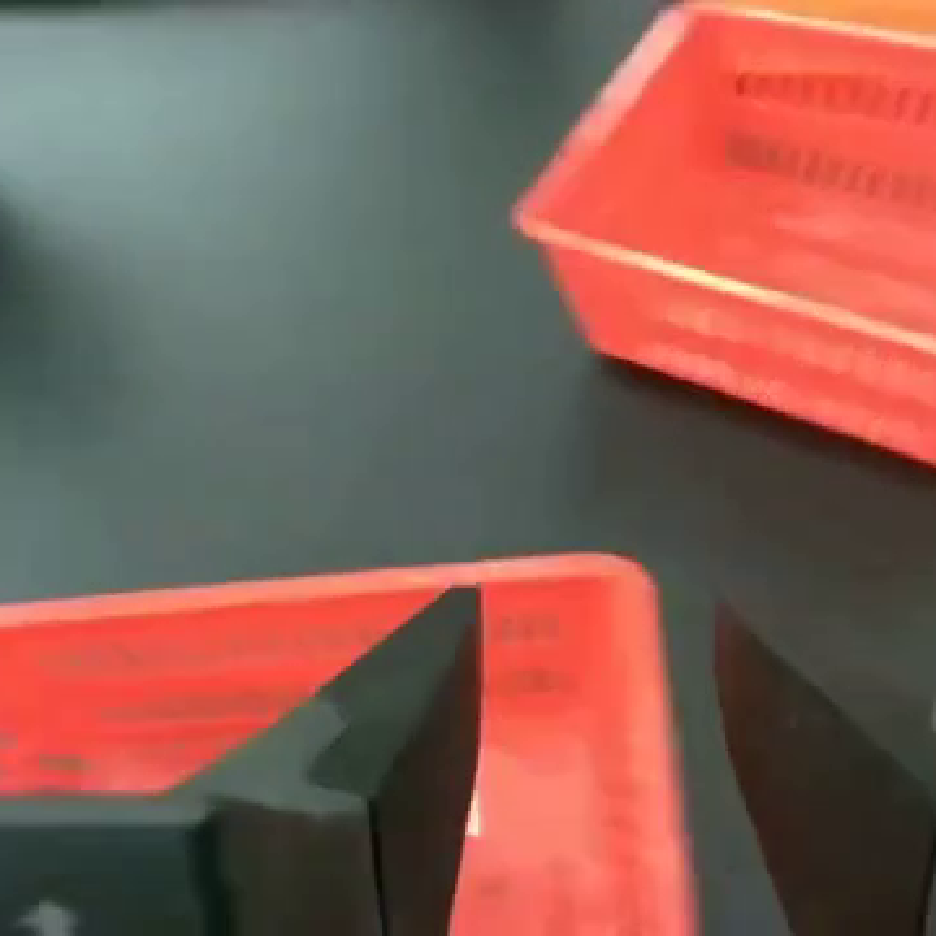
Query: According to the camera on the gripper, do we move up or down to point at the red basket at pixel 877,224?
Result: up
Query: To grab the red basket at pixel 877,224, do I steer left or right?
Result: right
Query: what is distance of the red basket at pixel 877,224 to the camera
Report lengths in inches. No need to be exact. Don't use digits.
Result: eleven inches
